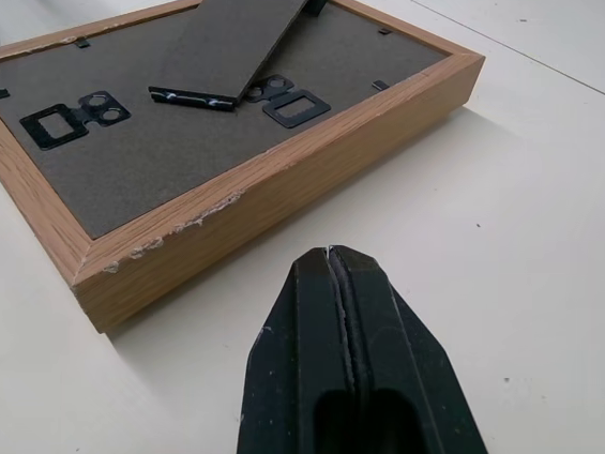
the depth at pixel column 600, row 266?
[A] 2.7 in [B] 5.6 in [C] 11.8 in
[B]
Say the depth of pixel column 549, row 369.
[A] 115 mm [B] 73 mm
[A]
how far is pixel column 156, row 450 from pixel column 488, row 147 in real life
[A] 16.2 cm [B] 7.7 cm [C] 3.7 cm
[A]
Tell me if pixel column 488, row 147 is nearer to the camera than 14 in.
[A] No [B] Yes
[B]
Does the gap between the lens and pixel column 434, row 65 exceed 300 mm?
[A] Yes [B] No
[B]
